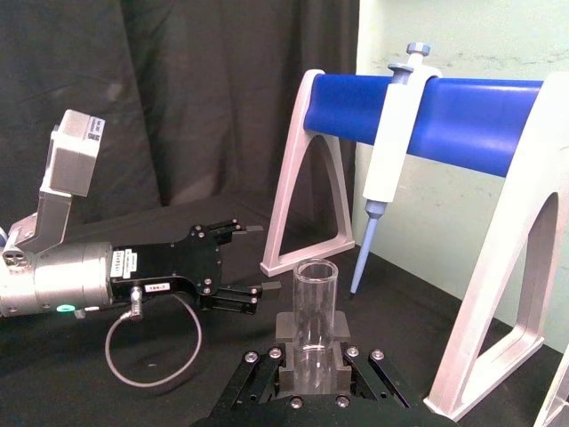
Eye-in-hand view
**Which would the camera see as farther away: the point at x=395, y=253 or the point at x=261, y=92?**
Probably the point at x=395, y=253.

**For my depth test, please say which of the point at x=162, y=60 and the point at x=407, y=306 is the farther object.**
The point at x=162, y=60, by depth.

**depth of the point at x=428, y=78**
Maybe 300 millimetres.

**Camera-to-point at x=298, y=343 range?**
Approximately 146 millimetres.

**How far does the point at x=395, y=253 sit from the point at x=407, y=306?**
Approximately 487 millimetres.

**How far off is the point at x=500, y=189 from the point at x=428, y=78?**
Just about 460 millimetres.

